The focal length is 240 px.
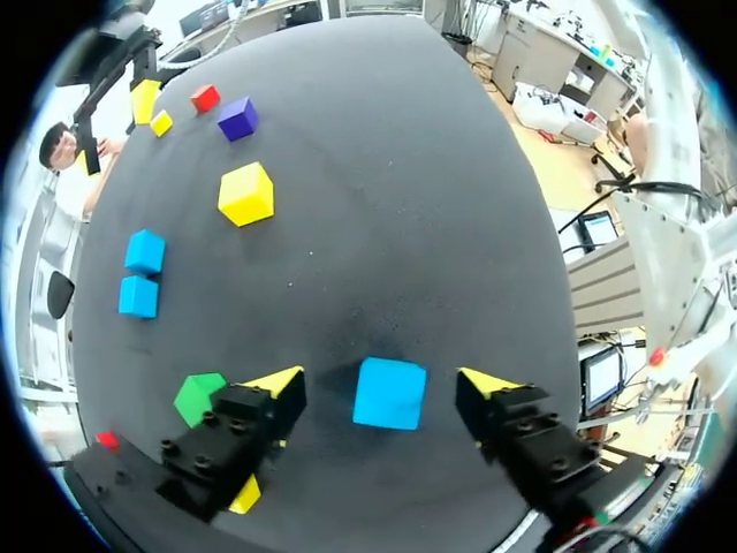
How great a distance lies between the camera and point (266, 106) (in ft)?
0.639

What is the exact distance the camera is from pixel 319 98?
0.193 meters

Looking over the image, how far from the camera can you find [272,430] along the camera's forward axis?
0.227 ft

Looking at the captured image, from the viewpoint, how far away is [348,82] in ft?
0.655

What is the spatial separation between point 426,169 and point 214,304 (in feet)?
0.601

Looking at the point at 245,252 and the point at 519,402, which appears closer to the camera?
the point at 519,402

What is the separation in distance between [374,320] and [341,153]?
130 millimetres

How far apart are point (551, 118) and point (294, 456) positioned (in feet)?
6.227

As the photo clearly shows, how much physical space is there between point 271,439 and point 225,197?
142 mm

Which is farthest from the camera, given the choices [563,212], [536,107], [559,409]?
[536,107]

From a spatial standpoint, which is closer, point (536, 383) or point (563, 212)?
point (536, 383)

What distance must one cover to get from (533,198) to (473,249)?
0.079 m

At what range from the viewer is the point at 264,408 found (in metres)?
0.068

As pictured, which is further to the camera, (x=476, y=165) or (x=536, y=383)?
(x=476, y=165)

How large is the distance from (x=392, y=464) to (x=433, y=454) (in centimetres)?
2.6

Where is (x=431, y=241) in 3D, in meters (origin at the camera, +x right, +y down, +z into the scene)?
(0.033, -0.026, 0.151)

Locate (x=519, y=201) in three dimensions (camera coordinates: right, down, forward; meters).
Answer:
(0.109, -0.063, 0.159)

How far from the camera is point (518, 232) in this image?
0.153m

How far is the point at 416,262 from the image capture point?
0.485 feet

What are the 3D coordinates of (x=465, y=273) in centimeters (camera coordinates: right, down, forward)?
(5.4, -0.5, 14.6)

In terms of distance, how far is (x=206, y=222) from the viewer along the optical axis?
159 mm

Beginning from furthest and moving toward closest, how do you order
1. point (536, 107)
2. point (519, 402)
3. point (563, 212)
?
point (536, 107) > point (563, 212) > point (519, 402)

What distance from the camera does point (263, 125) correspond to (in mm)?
186
